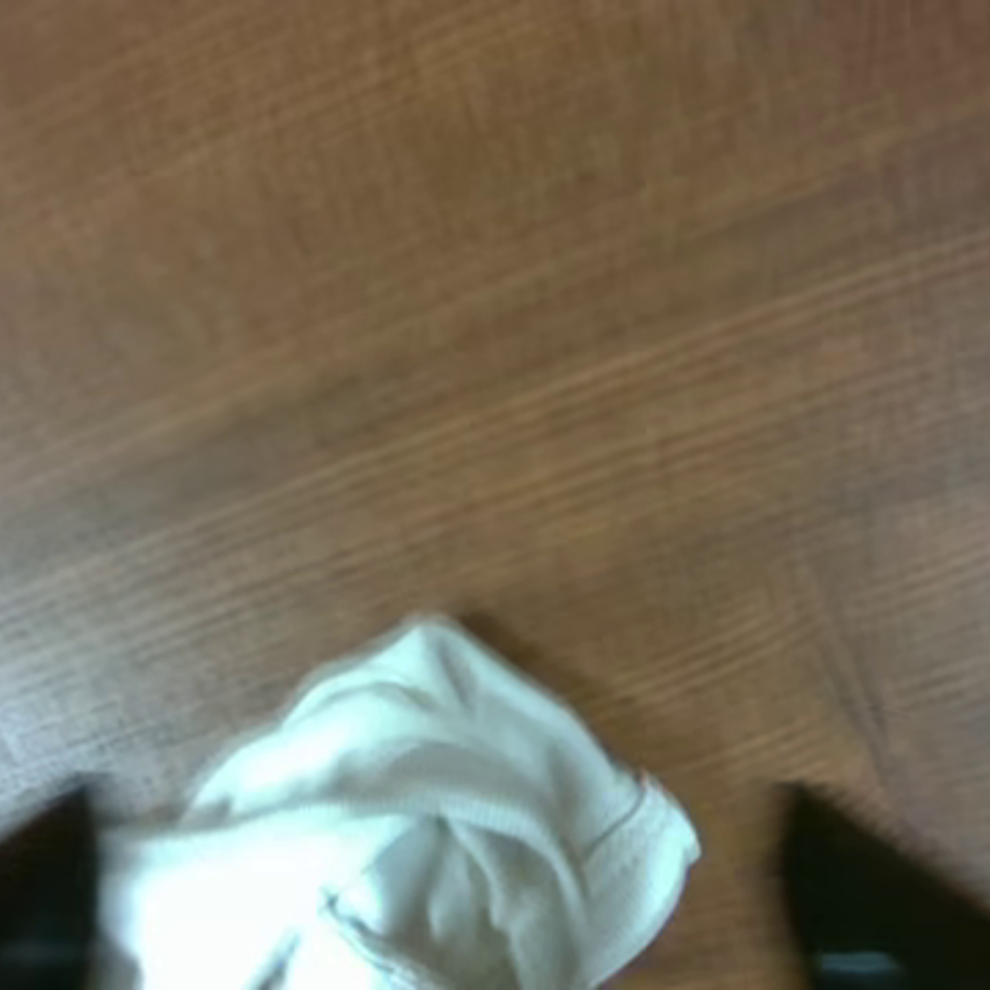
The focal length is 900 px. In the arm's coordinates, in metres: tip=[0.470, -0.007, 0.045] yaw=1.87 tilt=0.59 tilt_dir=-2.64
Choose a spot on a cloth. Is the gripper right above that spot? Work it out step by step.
Cloth: pixel (419, 842)
Spot straight below the gripper: (505, 749)
Gap right in the picture ≈ -0.014 m
Gap up in the picture ≈ -0.016 m
Picture right, in the arm's axes = (cos(yaw), sin(yaw)) = (cos(1.87), sin(1.87)) = (-0.295, 0.956)
Picture up, in the arm's axes = (-sin(yaw), cos(yaw)) = (-0.956, -0.295)
Move = gap right × picture right + gap up × picture up = -0.014 × (-0.295, 0.956) + (-0.016) × (-0.956, -0.295) = (0.019, -0.009) m
Goal = tip + move = (0.470, -0.007) + (0.019, -0.009) = (0.489, -0.016) m
Length of the move = √(0.019² + (-0.009)²) = 0.021 m
Lined up (within 0.02 m)? 0.021 ≥ 0.02, so no
